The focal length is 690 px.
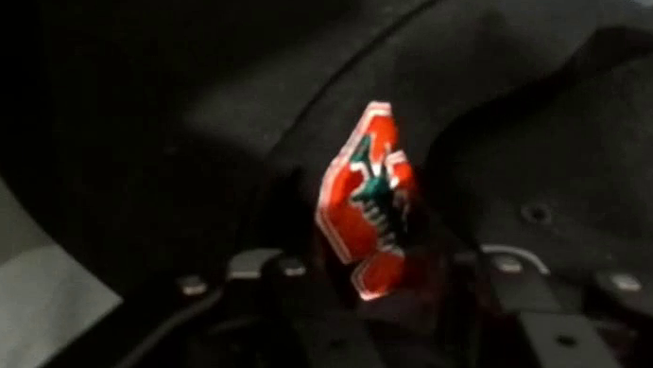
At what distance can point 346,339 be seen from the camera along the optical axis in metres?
0.100

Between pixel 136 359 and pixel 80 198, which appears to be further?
pixel 80 198

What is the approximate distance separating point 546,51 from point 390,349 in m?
0.068

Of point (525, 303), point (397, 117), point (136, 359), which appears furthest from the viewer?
point (397, 117)

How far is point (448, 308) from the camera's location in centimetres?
14.9

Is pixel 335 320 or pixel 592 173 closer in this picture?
pixel 335 320

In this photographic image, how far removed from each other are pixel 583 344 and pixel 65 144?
0.108 metres

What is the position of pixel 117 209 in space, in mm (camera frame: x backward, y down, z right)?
(-147, 6, -46)

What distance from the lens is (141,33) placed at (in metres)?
0.140

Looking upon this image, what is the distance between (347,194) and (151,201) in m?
0.041

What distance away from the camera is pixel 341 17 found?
0.138 m

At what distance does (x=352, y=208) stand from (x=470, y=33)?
0.042m

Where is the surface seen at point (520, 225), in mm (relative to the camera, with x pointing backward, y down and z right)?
(-144, 8, 38)

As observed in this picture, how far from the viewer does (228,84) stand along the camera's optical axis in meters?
0.137

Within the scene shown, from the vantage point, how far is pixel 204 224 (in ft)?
0.455

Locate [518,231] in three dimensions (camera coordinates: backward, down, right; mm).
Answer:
(-143, 9, 37)

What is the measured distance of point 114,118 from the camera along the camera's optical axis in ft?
0.469

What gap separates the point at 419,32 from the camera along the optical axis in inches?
5.51

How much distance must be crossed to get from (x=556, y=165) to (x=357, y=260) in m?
0.044

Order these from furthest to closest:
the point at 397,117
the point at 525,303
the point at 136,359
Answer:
the point at 397,117 → the point at 525,303 → the point at 136,359

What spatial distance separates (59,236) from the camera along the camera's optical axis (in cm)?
16.4
